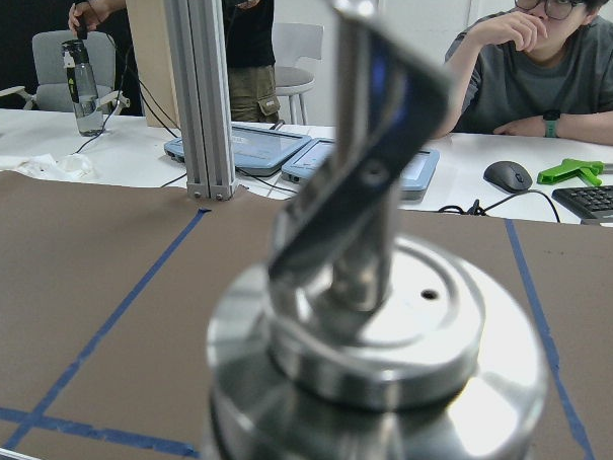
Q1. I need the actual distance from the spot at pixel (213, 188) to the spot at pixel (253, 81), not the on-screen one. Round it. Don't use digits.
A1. One hundred seven centimetres

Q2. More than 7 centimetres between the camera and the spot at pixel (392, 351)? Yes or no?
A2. Yes

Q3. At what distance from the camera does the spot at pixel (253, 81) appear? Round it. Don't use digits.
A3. One hundred sixty-two centimetres

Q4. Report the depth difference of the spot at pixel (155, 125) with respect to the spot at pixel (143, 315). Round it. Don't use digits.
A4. Eighty-seven centimetres

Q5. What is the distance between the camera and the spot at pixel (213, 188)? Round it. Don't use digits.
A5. Sixty-five centimetres

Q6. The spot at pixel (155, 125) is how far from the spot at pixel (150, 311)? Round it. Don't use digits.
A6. Ninety-eight centimetres

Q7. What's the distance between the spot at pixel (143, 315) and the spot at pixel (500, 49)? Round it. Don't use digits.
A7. One hundred eleven centimetres

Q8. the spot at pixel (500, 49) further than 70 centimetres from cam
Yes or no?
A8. Yes

